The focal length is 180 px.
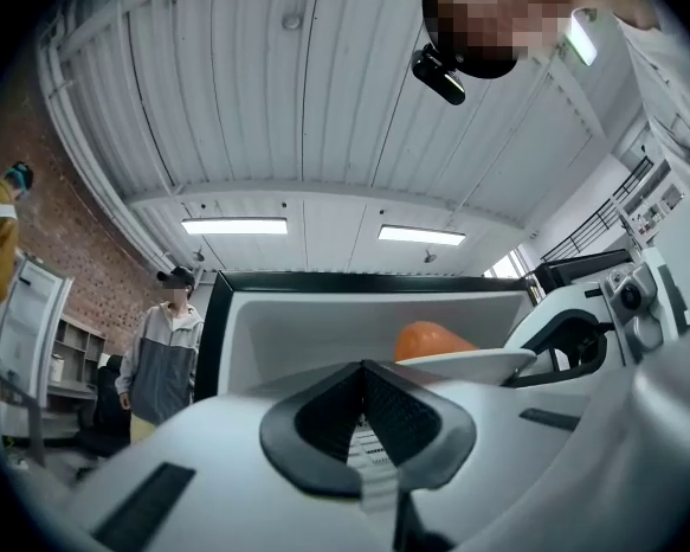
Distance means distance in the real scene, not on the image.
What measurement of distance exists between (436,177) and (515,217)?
1848mm

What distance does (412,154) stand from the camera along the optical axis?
4.752 feet

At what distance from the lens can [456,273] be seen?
366.1 cm

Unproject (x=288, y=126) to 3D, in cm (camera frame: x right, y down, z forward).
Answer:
(-48.5, -123.0, 119.2)

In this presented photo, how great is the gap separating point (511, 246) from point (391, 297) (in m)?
4.249

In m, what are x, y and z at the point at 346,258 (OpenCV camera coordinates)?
(0.018, -0.283, 2.922)

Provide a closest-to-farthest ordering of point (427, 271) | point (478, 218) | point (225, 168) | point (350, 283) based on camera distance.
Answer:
1. point (350, 283)
2. point (225, 168)
3. point (478, 218)
4. point (427, 271)

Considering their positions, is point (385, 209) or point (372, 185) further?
point (385, 209)

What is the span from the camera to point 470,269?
356.3 centimetres

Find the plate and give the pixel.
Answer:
(477, 361)

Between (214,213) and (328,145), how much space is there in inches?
61.45

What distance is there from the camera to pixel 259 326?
0.533 feet

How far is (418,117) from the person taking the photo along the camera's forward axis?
3.742ft

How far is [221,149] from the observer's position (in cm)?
125.6

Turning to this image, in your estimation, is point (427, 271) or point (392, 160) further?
point (427, 271)

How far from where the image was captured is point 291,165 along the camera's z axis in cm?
150.8

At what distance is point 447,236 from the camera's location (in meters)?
1.946

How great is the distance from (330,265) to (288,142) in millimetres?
2018
